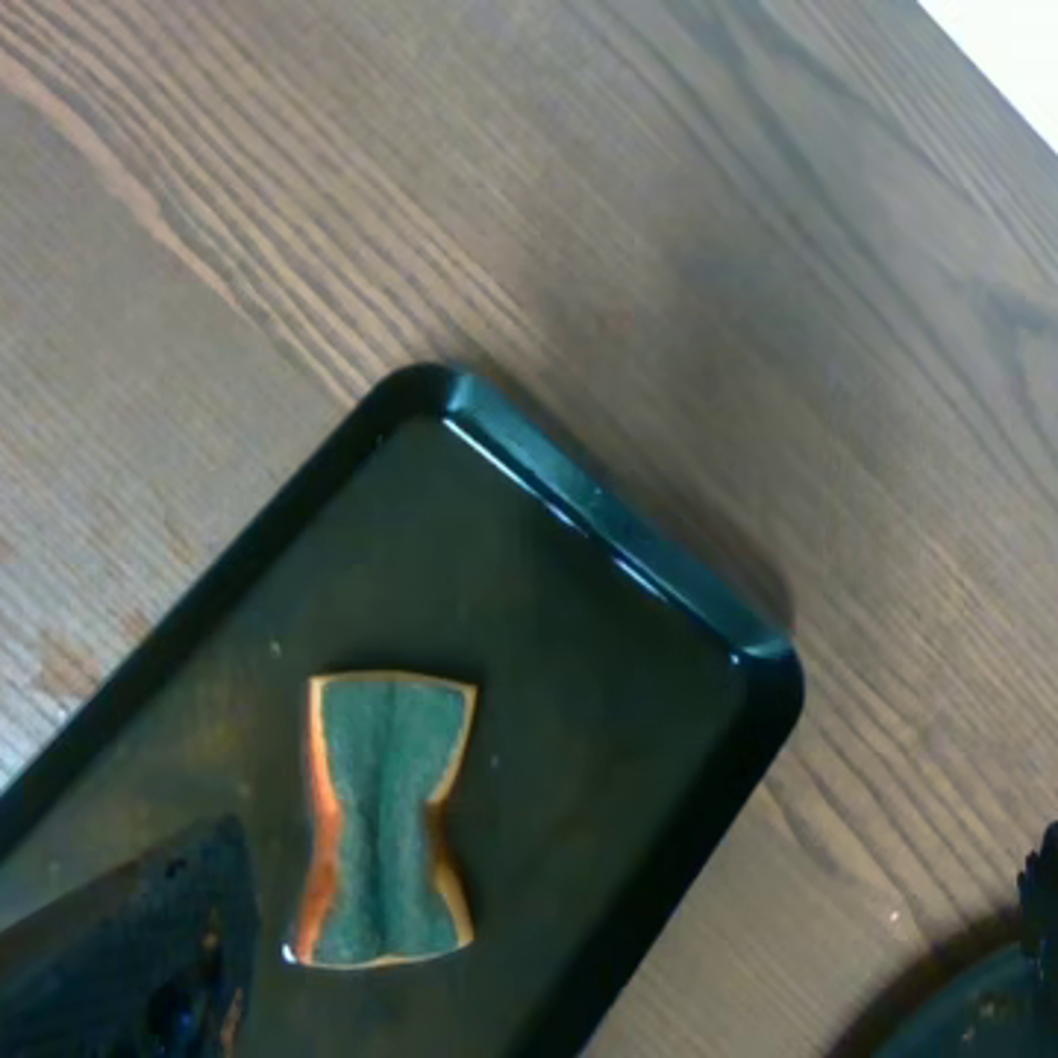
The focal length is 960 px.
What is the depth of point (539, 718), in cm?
35.4
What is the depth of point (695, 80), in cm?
42.7
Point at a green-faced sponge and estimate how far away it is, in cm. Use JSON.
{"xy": [383, 912], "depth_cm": 30.3}
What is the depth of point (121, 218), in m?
0.345
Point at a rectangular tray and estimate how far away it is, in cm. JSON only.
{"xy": [442, 556], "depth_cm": 35.4}
